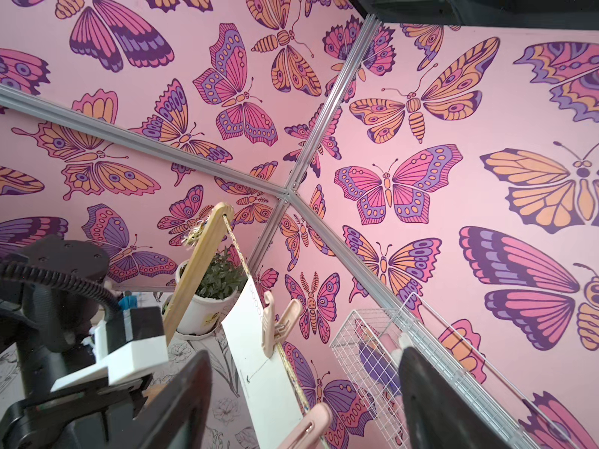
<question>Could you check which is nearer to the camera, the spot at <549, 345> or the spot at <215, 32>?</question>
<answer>Going with the spot at <549, 345>.</answer>
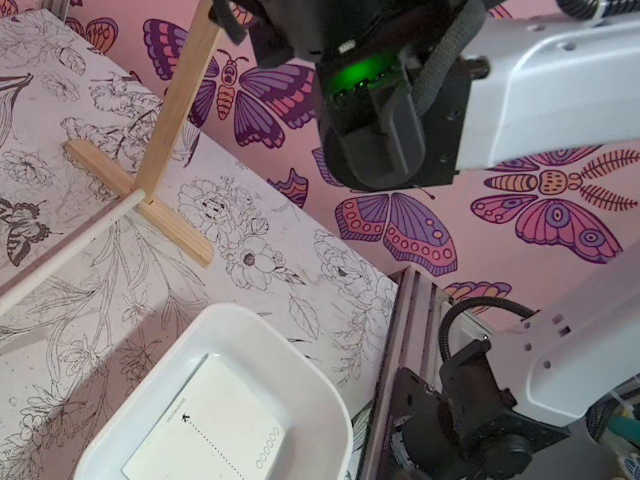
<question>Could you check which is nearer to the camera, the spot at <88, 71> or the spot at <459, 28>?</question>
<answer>Going with the spot at <459, 28>.</answer>
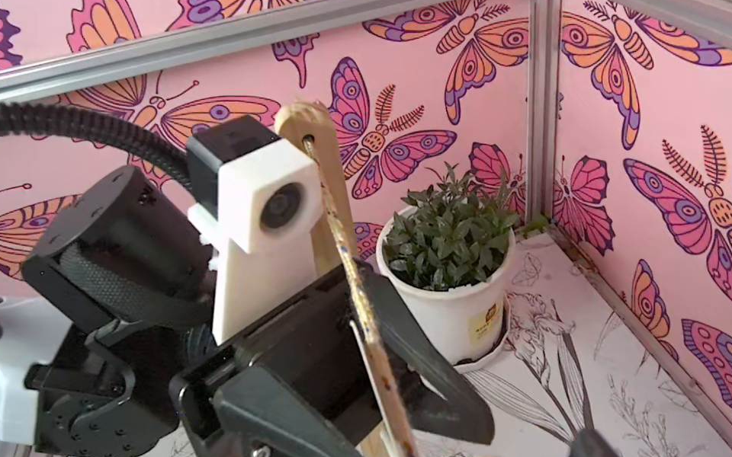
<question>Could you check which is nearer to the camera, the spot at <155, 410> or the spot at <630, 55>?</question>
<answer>Going with the spot at <155, 410>.</answer>
